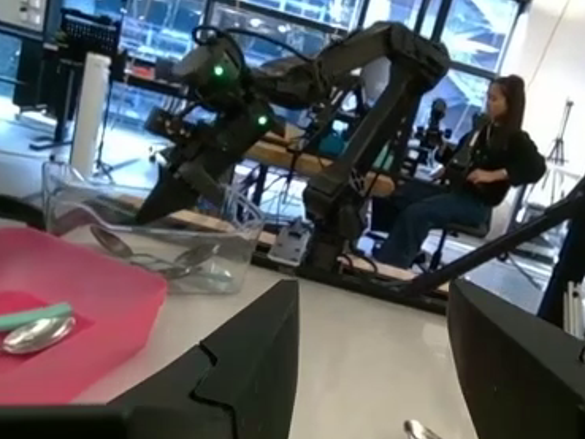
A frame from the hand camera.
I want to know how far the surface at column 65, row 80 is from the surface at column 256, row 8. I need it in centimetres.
162.8 cm.
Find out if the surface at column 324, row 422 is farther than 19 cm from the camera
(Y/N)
Y.
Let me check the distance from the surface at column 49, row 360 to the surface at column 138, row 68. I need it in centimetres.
372.5 cm.
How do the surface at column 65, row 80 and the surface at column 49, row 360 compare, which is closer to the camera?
The surface at column 49, row 360.
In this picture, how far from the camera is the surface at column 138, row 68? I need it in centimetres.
377.3 cm.
